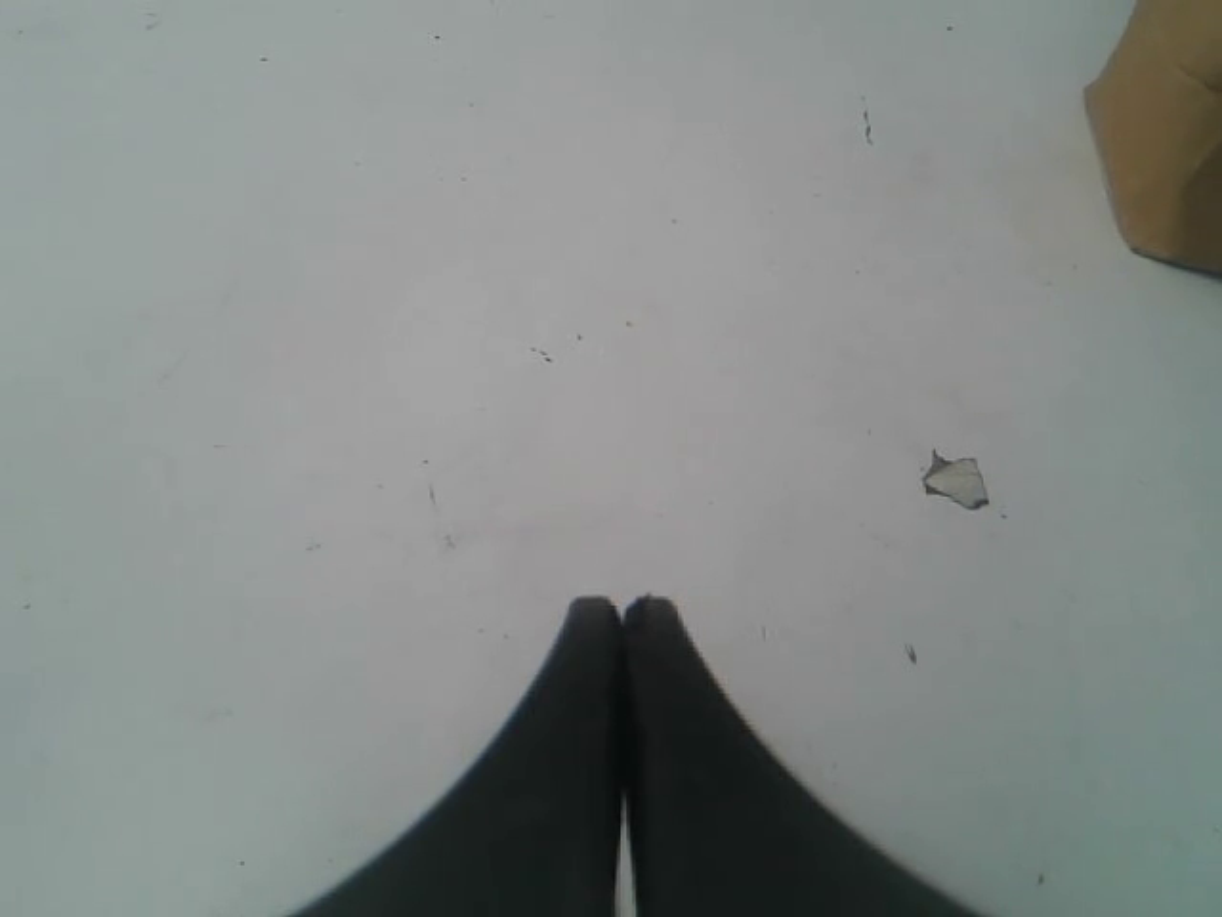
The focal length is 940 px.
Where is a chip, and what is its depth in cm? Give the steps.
Pixel: (955, 480)
Edge pixels: (927, 469), (985, 488)
Size in pixels = √((985 - 927)² + (488 - 469)²) = 61 px
Real size ≈ 1.8 cm
Depth = focal length × real size / size in pixels = 940 × 1.8 / 61 = 27.7 cm
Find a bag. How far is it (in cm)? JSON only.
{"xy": [1163, 134], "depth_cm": 38.1}
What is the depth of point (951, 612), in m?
0.264
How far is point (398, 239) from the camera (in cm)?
33.8
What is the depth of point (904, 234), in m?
0.384
